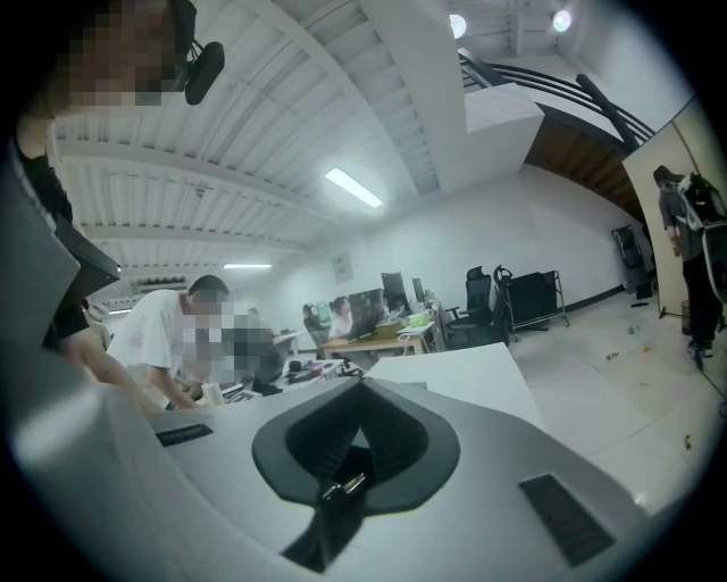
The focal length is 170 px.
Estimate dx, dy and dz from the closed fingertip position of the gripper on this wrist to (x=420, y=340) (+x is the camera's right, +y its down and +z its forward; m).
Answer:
(0.497, 0.337, 1.193)

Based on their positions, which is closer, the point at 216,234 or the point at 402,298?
the point at 402,298

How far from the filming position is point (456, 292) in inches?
125.34

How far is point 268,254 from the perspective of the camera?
4.799m

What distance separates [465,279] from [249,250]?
5260 millimetres

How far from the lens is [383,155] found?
2.239 m

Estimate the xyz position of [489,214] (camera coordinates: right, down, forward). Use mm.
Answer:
(2559, -1528, 2758)

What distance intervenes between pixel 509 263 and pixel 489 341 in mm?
2253

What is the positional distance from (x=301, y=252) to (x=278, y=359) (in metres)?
4.236

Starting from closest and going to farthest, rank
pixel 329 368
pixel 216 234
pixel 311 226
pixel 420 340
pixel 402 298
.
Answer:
pixel 329 368
pixel 420 340
pixel 402 298
pixel 216 234
pixel 311 226

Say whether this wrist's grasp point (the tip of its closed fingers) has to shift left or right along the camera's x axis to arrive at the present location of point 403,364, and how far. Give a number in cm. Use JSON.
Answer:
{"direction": "right", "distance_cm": 23.6}

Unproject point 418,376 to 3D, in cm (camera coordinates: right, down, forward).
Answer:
(25.0, 36.1, 66.3)

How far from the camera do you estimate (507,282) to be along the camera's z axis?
4.479 ft

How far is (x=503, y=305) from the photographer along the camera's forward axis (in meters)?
1.392

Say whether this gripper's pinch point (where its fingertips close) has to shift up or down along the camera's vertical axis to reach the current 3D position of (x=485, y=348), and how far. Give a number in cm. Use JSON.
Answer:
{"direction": "down", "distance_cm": 21.4}

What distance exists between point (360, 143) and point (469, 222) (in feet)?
8.195

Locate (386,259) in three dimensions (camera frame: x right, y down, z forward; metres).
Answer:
(0.612, -0.714, 3.780)

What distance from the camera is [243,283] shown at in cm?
521.7

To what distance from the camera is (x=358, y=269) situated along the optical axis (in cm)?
401.1

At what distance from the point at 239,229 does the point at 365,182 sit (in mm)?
2752

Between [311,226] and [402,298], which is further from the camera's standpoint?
[311,226]

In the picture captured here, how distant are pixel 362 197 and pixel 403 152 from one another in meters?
1.008

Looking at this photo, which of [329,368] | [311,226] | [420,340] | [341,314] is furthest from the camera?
[311,226]

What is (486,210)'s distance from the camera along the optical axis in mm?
2772

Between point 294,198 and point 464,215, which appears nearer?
point 294,198

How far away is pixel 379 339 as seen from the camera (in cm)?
149.1

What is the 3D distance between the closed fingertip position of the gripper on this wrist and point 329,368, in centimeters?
107.1
